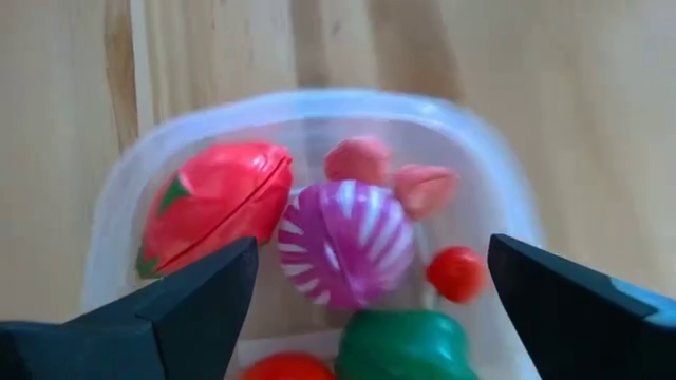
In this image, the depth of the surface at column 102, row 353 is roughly 4.8 cm.
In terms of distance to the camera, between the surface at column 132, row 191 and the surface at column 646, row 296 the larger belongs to the surface at column 132, row 191.
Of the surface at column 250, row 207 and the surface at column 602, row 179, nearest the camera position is the surface at column 250, row 207.
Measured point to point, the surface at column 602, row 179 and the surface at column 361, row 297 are 15.1 cm apart.
